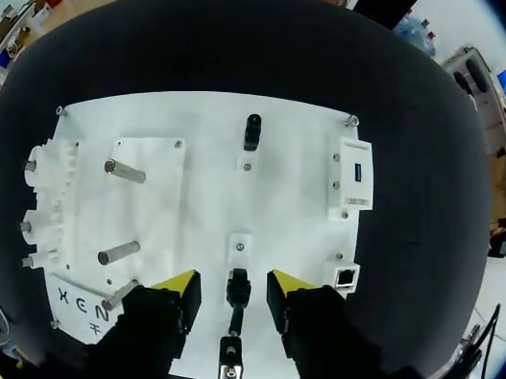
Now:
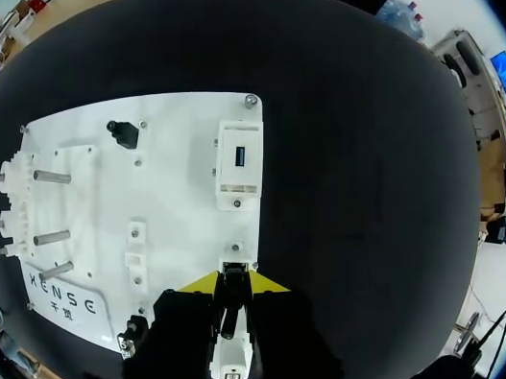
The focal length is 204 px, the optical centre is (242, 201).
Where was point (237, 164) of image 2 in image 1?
[356, 179]
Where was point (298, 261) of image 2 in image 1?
[377, 265]
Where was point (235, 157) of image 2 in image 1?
[354, 173]
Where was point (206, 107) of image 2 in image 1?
[313, 120]
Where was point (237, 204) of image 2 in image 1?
[345, 216]
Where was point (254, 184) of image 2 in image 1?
[367, 198]
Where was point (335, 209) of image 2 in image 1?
[403, 220]
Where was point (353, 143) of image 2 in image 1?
[414, 165]
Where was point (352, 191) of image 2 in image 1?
[413, 205]
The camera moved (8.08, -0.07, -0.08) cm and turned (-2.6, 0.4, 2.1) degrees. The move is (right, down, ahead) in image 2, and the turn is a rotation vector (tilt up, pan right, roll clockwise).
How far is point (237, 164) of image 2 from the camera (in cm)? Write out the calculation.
Same point in image 1: (356, 179)
Lens distortion: too large to triangulate
Depth by eye ≈ 12.6 cm
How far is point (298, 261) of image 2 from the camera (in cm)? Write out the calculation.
Same point in image 1: (377, 265)
Lens distortion: too large to triangulate
Depth by eye ≈ 15.4 cm
